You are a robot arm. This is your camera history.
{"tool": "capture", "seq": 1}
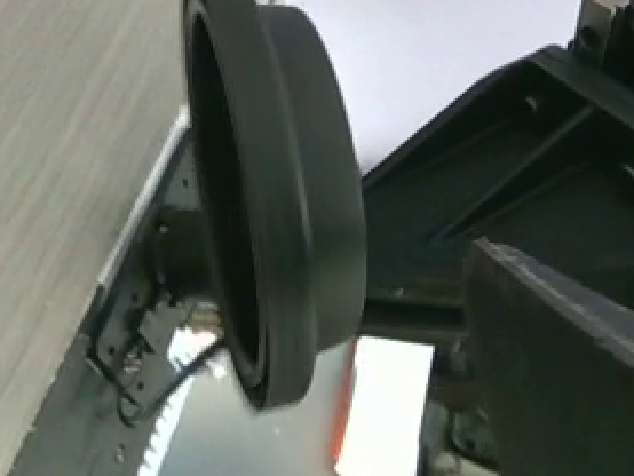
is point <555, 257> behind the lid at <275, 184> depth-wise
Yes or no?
Yes
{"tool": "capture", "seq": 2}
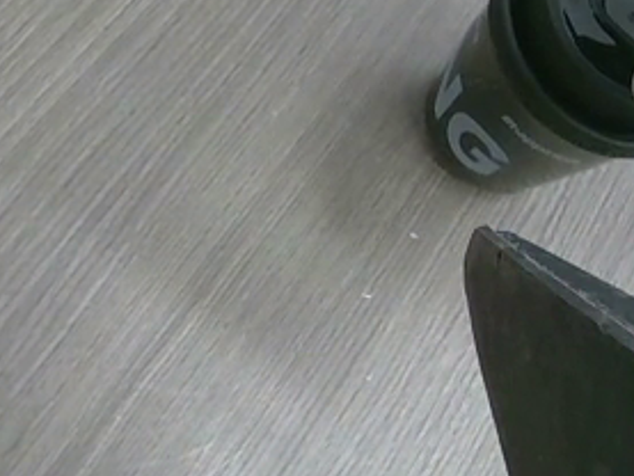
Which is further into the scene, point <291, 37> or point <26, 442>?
Point <291, 37>
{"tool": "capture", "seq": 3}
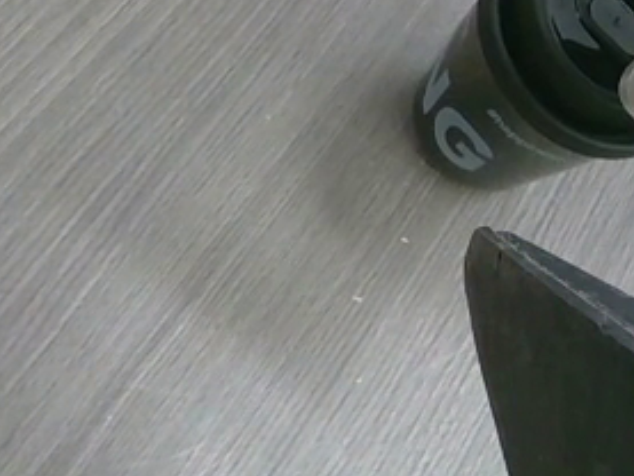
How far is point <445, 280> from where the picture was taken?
Approximately 39.4 cm
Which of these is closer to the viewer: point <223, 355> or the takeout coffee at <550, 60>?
The takeout coffee at <550, 60>
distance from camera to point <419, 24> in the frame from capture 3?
Approximately 42.4 cm
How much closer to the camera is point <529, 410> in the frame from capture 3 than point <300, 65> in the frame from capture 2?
26.6 cm
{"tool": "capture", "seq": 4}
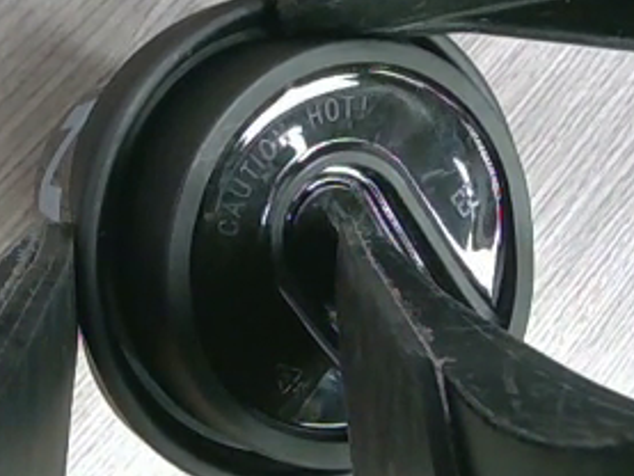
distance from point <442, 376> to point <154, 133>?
Approximately 6.7 cm
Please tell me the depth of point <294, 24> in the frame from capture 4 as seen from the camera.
Approximately 14.1 cm
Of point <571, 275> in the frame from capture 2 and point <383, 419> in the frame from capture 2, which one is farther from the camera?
Point <383, 419> in the frame from capture 2
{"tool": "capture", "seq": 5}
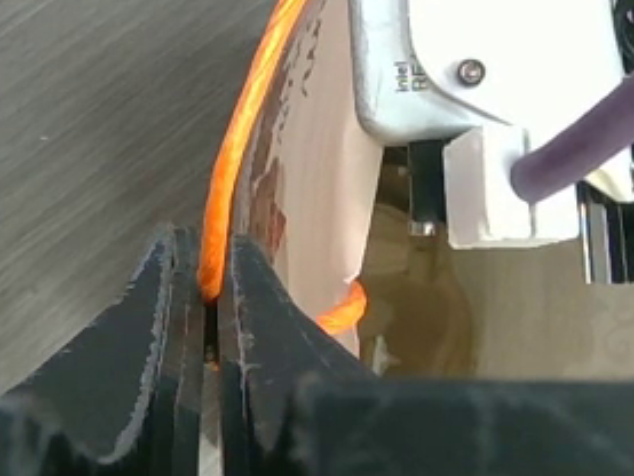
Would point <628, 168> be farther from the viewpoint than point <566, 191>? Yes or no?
Yes
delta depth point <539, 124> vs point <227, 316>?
Approximately 5.7 cm
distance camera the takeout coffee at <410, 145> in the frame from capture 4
Approximately 15.2 cm
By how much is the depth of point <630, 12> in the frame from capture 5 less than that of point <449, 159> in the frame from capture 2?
18.9 cm
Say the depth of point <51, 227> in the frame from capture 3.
Approximately 34.5 cm
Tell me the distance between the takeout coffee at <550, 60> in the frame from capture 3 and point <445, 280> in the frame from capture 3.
Approximately 12.2 cm
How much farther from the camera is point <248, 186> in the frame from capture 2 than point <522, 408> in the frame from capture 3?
24.2 cm
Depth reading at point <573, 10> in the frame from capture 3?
Approximately 31.0 cm
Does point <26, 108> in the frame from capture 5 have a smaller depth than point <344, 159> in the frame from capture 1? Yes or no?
No
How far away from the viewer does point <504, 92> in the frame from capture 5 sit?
Approximately 16.3 cm
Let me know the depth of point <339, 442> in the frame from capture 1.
Approximately 90.4 cm
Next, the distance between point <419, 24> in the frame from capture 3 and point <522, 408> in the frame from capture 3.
Approximately 31.9 cm
